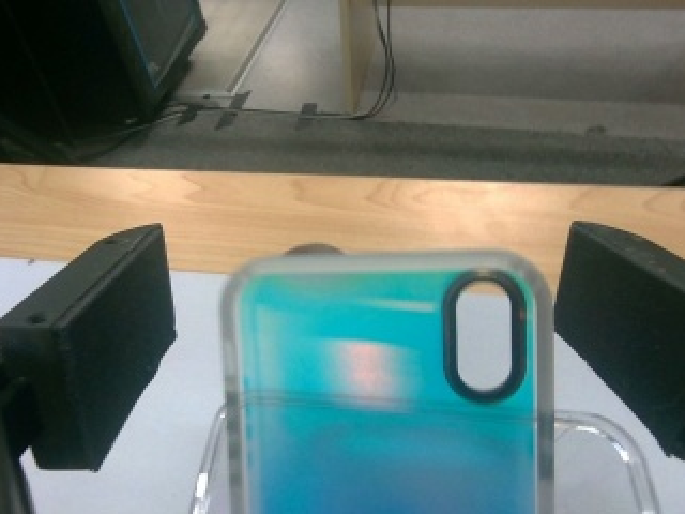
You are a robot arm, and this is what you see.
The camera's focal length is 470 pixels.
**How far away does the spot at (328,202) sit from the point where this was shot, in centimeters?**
30.2 centimeters

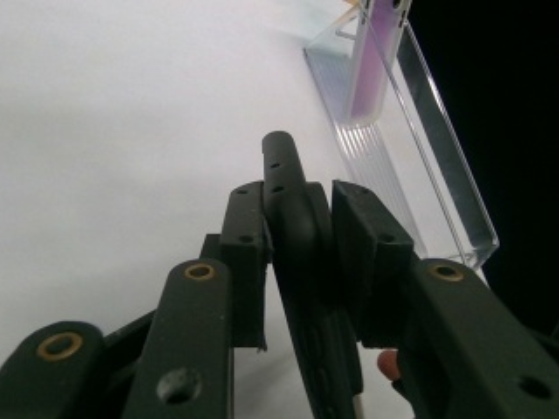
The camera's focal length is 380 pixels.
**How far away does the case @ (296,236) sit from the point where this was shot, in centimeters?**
9.2 centimeters

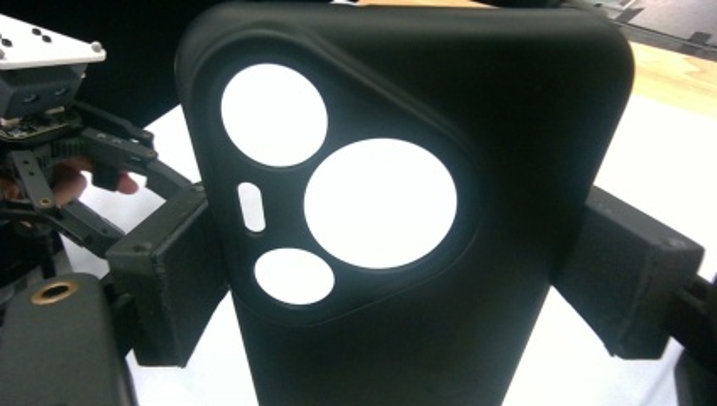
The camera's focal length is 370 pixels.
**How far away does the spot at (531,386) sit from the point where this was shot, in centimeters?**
22.1 centimeters

